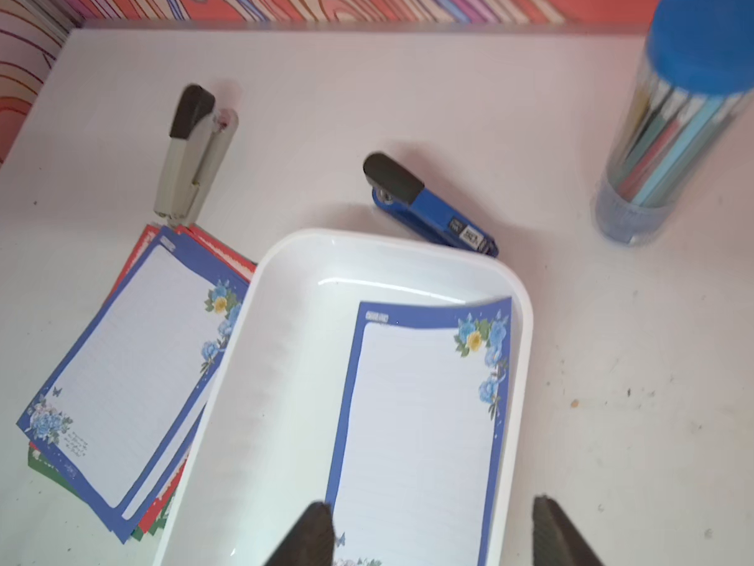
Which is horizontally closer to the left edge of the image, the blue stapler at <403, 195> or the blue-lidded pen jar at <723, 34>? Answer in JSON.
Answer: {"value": "the blue stapler"}
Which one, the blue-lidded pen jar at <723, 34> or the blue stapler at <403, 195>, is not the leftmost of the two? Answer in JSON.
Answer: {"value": "the blue-lidded pen jar"}
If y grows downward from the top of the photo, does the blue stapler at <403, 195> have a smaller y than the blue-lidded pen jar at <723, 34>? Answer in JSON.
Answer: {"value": "no"}
